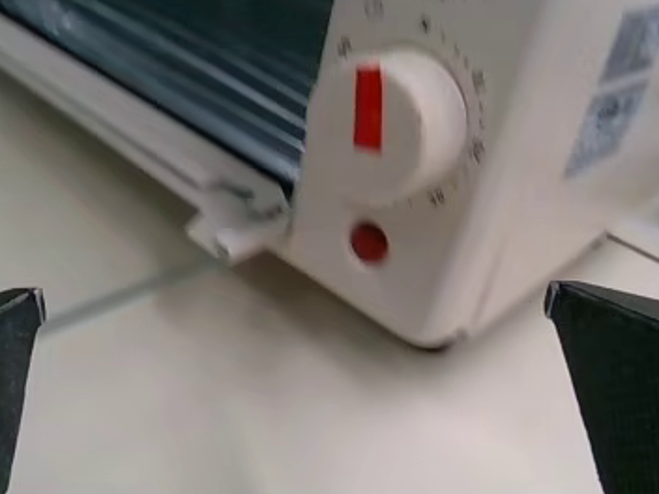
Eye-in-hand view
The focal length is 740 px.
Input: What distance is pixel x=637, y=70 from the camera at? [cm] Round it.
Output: 23 centimetres.
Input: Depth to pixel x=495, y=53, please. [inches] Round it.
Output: 7 inches.
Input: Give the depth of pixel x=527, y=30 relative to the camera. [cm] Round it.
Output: 18 centimetres.
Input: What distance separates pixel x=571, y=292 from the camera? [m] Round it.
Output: 0.10 metres.
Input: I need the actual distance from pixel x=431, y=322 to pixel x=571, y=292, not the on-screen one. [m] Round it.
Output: 0.11 metres.
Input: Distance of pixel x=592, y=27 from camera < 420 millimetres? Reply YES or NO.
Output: YES.
